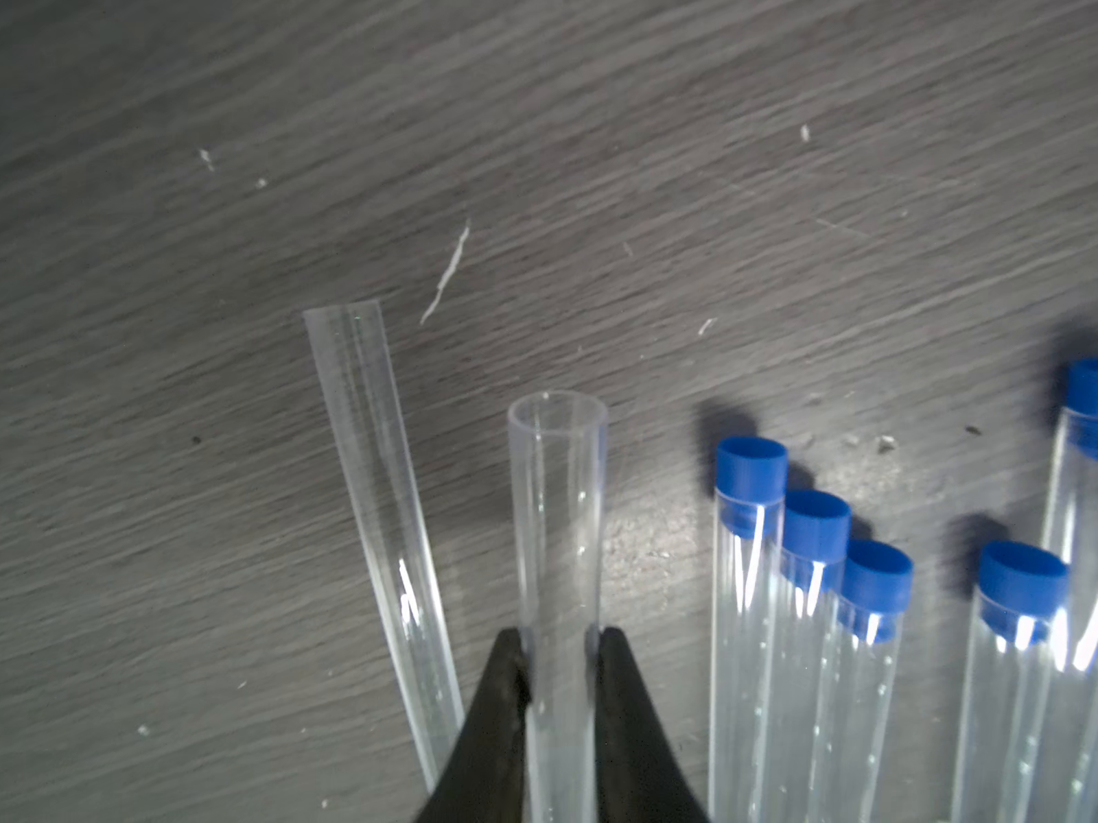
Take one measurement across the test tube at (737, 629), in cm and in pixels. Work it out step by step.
Real size ≈ 1.6 cm
Edges: (712, 629), (772, 631)
Size in pixels = √((772 − 712)² + (631 − 629)²) = 60 px
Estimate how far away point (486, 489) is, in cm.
11.8
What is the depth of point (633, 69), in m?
0.10
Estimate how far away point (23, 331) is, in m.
0.11
